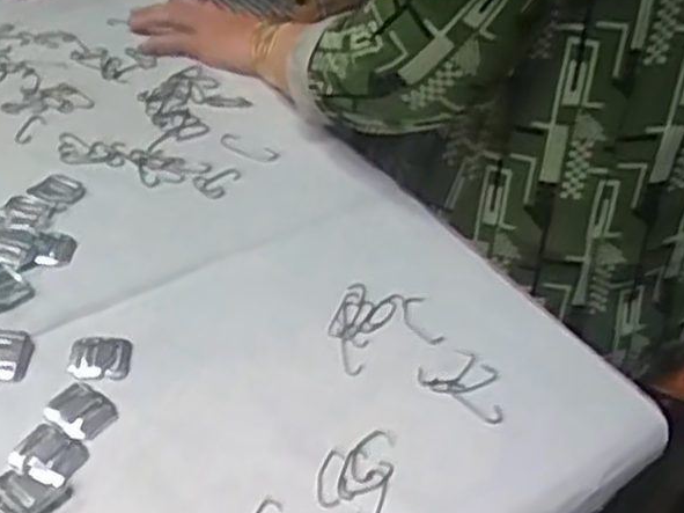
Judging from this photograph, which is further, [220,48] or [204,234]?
[220,48]

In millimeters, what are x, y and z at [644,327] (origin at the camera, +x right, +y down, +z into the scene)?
(245, 57, 717)

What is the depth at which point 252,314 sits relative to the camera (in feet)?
1.89

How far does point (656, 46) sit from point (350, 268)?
24.8 centimetres

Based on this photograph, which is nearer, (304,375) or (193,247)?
(304,375)

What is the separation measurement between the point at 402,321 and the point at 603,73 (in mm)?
210

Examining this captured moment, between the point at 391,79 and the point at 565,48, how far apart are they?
4.50 inches

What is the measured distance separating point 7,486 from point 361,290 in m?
0.26

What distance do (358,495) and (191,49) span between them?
482mm

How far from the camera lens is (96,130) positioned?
70.7 cm

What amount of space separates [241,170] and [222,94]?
0.12m

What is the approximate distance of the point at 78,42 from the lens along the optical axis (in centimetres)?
81.7

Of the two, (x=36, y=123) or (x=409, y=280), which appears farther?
(x=36, y=123)

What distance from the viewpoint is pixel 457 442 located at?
1.695ft

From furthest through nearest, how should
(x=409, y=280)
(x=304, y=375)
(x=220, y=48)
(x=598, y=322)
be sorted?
1. (x=220, y=48)
2. (x=598, y=322)
3. (x=409, y=280)
4. (x=304, y=375)

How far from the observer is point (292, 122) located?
74.2 centimetres

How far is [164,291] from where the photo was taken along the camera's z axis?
587 mm

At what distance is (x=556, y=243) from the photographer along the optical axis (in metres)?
0.65

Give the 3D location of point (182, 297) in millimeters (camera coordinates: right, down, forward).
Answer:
(-106, 27, 580)

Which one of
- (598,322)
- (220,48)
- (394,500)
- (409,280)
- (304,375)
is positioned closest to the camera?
(394,500)

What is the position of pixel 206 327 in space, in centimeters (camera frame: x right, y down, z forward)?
(-8.7, 4.5, 56.5)

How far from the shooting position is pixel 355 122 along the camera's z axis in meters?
0.66

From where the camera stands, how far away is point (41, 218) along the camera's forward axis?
2.043 ft
